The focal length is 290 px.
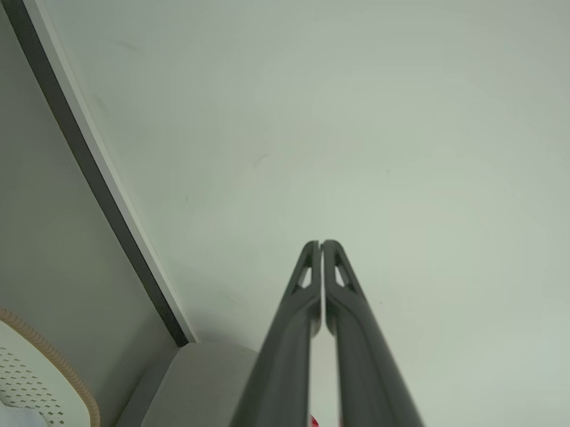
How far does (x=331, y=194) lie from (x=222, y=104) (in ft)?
0.855

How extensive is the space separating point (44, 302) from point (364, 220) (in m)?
0.606

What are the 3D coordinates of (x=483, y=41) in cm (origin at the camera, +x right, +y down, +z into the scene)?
(30.7, -26.9, 42.1)

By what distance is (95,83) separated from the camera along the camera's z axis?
541 mm

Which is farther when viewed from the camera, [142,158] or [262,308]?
[262,308]

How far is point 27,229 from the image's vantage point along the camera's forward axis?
508 millimetres

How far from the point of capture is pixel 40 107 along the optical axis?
55.0 centimetres

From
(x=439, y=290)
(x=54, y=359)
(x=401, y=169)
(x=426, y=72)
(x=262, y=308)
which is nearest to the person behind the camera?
(x=54, y=359)

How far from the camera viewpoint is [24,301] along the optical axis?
0.487 metres

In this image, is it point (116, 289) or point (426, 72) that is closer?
point (426, 72)

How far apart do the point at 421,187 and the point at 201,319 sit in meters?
0.670

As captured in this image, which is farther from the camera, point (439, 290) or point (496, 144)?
point (439, 290)

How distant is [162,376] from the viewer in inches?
26.07

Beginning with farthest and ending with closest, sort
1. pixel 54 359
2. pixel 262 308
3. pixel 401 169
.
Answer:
pixel 262 308, pixel 401 169, pixel 54 359

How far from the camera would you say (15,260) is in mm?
482

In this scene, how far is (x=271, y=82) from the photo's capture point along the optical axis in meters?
0.497

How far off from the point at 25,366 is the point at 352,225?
0.562 m

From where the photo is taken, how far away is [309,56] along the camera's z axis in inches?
18.52

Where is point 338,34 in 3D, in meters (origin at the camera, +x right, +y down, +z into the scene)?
(0.084, -0.278, 0.449)

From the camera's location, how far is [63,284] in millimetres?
559

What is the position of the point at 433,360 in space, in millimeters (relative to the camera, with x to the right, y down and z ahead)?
(439, 438, 791)

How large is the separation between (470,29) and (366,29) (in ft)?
0.523

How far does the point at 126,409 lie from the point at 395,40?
34.64 inches
